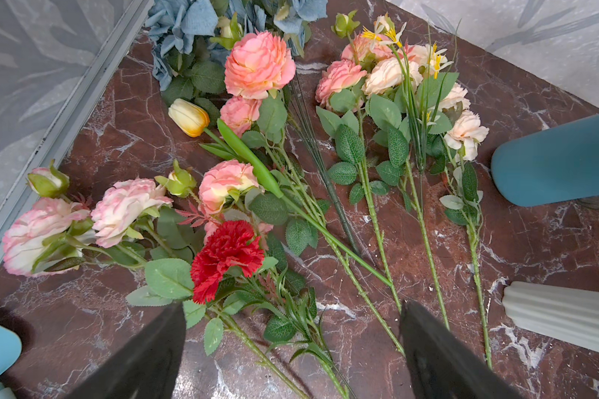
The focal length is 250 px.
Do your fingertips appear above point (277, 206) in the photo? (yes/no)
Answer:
No
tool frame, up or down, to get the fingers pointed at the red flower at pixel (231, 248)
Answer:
Down
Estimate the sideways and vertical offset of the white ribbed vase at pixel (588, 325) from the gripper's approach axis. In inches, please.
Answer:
12.5 inches right and 6.6 inches down
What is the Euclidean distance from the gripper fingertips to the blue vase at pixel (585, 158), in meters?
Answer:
0.402 meters
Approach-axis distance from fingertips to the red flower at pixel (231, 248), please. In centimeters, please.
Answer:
9.9 centimeters
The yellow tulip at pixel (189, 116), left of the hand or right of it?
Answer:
Left
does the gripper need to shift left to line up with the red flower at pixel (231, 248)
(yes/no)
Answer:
Yes
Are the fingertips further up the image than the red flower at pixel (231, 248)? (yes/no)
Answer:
No
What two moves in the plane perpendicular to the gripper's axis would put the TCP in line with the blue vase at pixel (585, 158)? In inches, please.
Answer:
13.5 inches right and 1.1 inches down
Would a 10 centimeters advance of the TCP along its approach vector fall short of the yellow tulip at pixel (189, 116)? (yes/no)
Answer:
Yes
